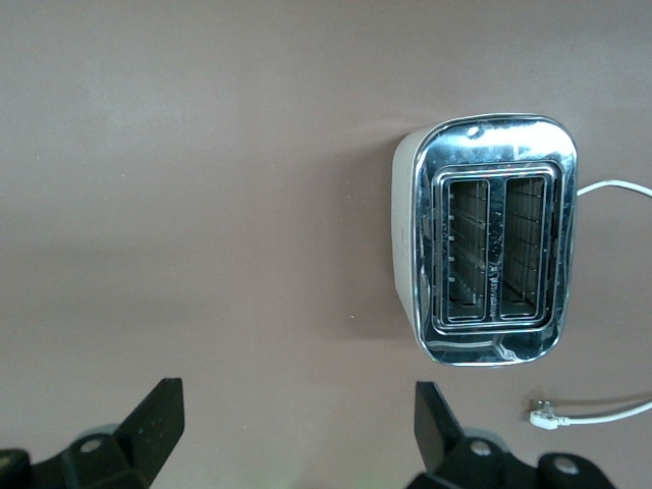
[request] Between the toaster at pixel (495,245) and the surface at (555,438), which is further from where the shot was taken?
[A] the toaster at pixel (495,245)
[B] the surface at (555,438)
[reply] B
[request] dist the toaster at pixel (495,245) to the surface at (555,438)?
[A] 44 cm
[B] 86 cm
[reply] A
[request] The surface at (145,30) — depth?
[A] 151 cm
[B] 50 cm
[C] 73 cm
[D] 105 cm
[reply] B
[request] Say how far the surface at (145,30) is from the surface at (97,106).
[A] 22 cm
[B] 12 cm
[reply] B
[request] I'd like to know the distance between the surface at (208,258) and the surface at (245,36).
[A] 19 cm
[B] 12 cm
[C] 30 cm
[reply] C
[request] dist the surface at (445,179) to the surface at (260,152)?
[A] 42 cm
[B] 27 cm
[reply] B
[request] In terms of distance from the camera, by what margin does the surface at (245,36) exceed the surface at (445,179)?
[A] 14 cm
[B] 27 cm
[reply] A
